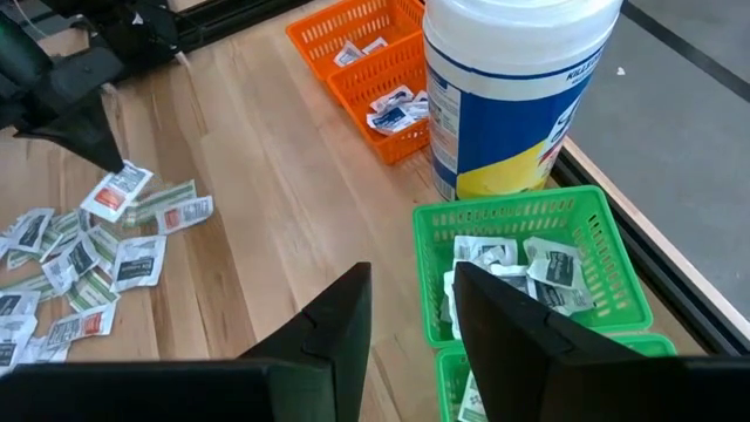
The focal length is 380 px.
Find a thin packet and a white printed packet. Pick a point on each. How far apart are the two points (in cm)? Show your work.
Thin packet: at (138, 261), depth: about 38.6 cm
White printed packet: at (183, 215), depth: about 40.9 cm
Gap in the image plane: about 5.9 cm
Depth gap = 40.9 - 38.6 = 2.3 cm
Distance = sqrt(gap in the image plane^2 + depth gap^2) = sqrt(5.9^2 + 2.3^2) = 6.3 cm
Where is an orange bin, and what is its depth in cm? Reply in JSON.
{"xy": [391, 68], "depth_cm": 43.1}
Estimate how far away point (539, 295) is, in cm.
30.8
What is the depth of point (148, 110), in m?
0.50
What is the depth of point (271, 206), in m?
0.40
